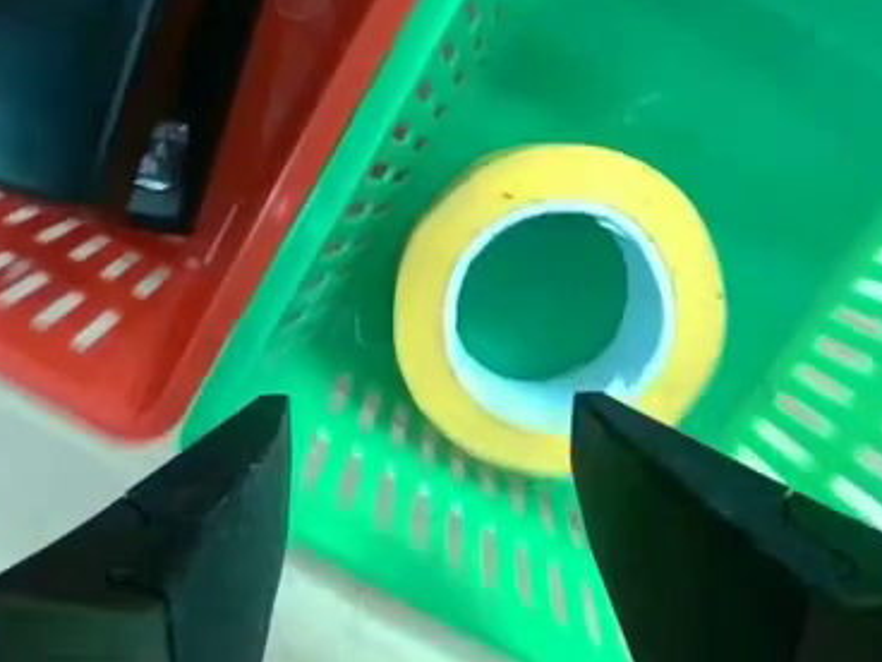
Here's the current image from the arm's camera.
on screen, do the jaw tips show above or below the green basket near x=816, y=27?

below

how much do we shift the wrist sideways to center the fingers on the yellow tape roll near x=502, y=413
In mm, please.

15 mm right

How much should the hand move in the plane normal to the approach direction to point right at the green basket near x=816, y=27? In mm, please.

78 mm right, 51 mm up

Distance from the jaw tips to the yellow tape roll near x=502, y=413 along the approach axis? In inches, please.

1.3 in

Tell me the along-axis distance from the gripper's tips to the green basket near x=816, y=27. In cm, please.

6.7 cm

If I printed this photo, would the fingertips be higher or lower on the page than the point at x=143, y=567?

higher

